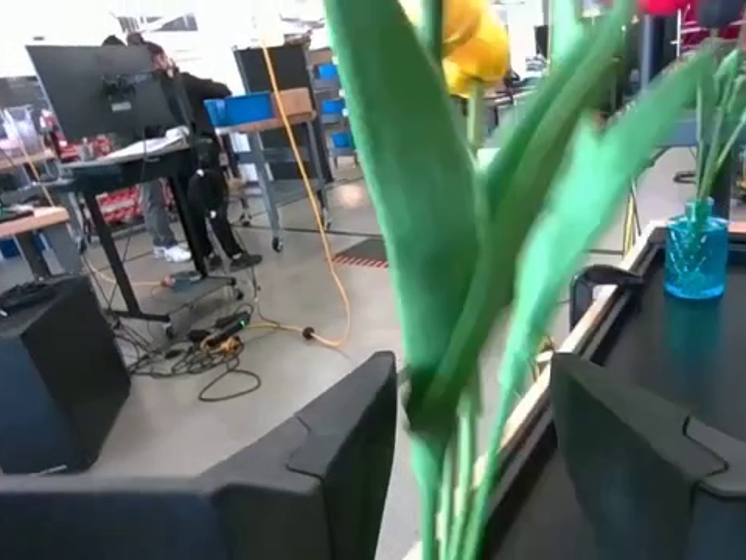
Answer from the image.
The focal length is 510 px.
**By how much should the gripper move forward to bring its tips level with the yellow tulip?**
~95 mm.

**Compute the up-down displacement of the yellow tulip from the gripper's pointing axis in the gripper's own frame.**
76 mm up.

